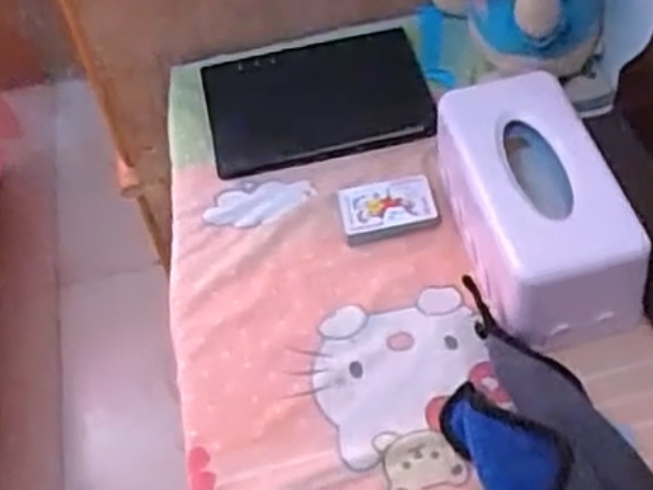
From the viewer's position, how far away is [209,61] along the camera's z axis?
1087 millimetres

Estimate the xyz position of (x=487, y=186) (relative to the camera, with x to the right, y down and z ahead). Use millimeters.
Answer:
(145, -53, 849)

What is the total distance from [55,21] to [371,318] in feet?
4.88

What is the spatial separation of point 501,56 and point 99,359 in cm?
116.2

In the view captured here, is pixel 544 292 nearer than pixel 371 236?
Yes

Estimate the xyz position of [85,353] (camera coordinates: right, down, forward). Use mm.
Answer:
(-453, 203, 1847)

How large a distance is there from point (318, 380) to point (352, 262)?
0.13m

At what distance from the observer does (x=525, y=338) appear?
798 mm

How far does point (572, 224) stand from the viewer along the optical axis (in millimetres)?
778

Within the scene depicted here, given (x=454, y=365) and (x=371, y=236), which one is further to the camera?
(x=371, y=236)

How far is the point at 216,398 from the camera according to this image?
2.657 feet

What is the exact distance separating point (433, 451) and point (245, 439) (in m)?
0.15

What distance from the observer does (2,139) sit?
1.80 metres

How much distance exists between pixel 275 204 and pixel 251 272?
8.6cm

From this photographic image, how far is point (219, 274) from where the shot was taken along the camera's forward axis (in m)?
0.91

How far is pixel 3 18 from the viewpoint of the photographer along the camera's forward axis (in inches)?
81.84

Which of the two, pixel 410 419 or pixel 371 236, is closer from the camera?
pixel 410 419

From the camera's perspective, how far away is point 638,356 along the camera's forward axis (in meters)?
0.79

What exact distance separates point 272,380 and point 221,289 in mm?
119

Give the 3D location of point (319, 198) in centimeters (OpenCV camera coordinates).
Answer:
(-0.6, -4.7, 95.7)

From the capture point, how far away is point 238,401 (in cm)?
80.8
